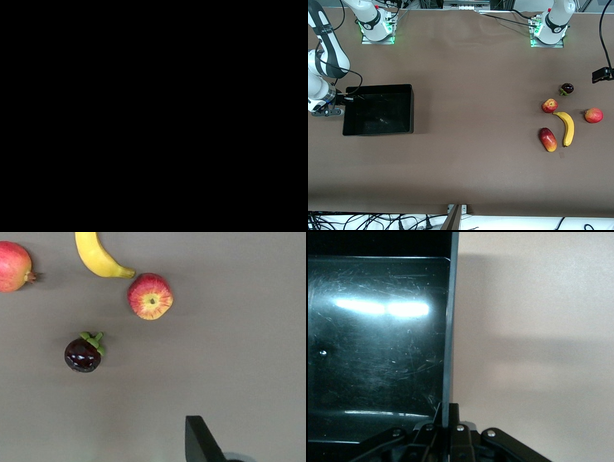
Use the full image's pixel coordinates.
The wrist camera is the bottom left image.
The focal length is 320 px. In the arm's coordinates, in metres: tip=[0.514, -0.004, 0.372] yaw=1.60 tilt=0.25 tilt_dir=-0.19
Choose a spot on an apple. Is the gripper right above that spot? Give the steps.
Apple: at (150, 296)
Spot straight below the gripper: (118, 268)
Gap right in the picture ~ 0.049 m
Gap up in the picture ~ -0.034 m
Picture right, in the arm's axes = (cos(yaw), sin(yaw)) = (cos(1.60), sin(1.60)) = (-0.029, 1.000)
Picture up, in the arm's axes = (-sin(yaw), cos(yaw)) = (-1.000, -0.029)
Move = gap right * picture right + gap up * picture up = 0.049 * (-0.029, 1.000) + (-0.034) * (-1.000, -0.029) = (0.033, 0.050) m
New position = tip + move = (0.514, -0.004) + (0.033, 0.050) = (0.547, 0.046) m
Distance to move = sqrt(0.033**2 + 0.050**2) = 0.060 m
Lined up (within 0.02 m)? 0.060 >= 0.02, so no
